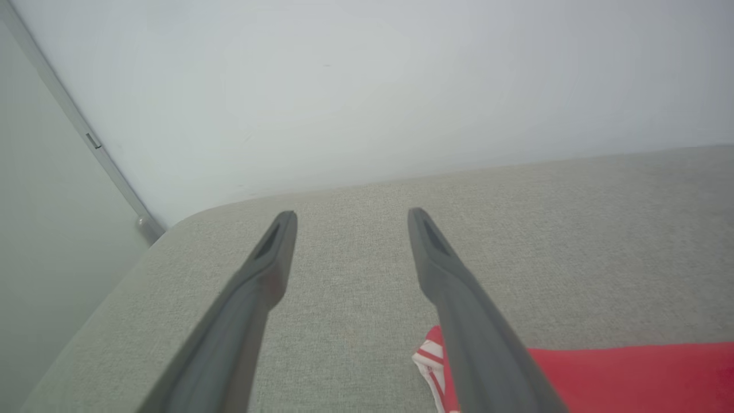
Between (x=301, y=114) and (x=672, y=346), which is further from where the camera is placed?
(x=301, y=114)

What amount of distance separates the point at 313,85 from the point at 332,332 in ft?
1.50

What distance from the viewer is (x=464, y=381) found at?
60mm

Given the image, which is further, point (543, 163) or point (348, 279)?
point (543, 163)

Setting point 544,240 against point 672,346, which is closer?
point 672,346

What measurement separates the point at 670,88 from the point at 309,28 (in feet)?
2.31

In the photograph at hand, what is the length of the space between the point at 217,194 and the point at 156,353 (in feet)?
1.67

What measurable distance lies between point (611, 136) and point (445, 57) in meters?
0.40

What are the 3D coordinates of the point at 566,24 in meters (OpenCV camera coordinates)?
(0.345, -0.301, 0.471)

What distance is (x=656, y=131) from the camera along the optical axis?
566 millimetres

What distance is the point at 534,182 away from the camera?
0.38m

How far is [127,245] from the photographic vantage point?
26.18 inches

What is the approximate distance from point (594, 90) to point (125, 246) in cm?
109.0

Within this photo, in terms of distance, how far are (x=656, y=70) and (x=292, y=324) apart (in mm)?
756

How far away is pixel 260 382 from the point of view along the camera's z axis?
21.4 centimetres

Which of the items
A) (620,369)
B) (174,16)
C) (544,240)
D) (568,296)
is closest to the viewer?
(620,369)

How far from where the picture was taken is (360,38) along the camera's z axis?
1.623ft

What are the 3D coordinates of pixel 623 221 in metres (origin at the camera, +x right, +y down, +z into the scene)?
(0.273, 0.025, 0.291)

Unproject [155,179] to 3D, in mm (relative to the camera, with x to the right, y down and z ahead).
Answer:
(-529, -44, 679)

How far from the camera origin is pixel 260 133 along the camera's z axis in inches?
23.68

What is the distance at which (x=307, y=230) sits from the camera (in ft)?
1.20

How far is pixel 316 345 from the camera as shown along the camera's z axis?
232 millimetres

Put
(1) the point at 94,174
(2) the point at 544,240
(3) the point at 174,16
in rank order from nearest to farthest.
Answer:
(2) the point at 544,240 < (3) the point at 174,16 < (1) the point at 94,174
